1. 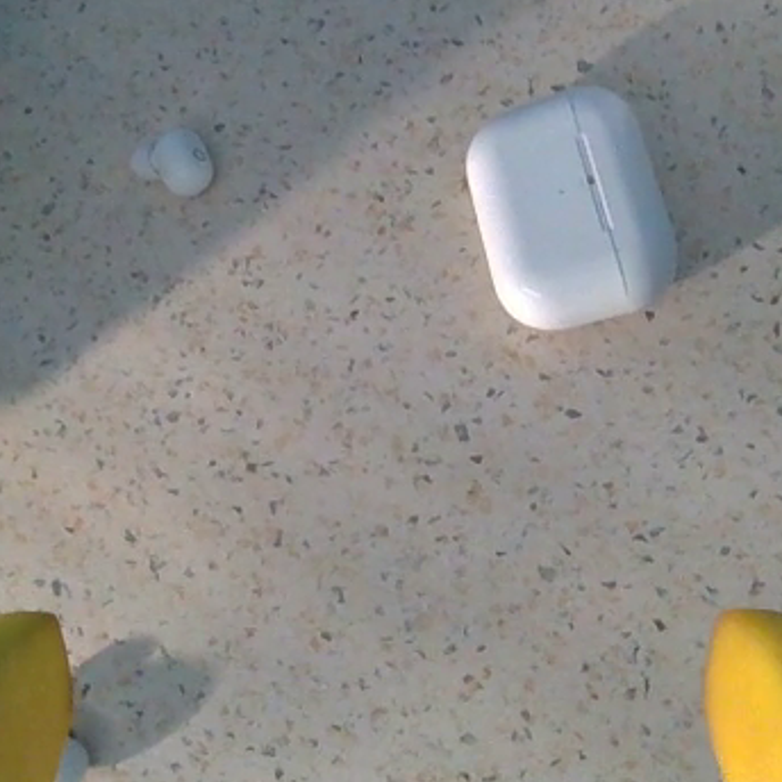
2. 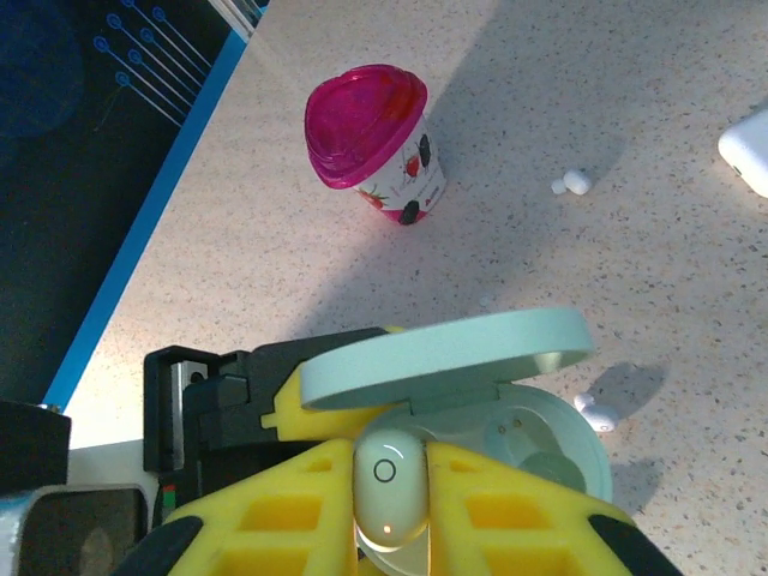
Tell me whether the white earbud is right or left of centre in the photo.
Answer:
right
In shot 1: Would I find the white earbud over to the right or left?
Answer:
left
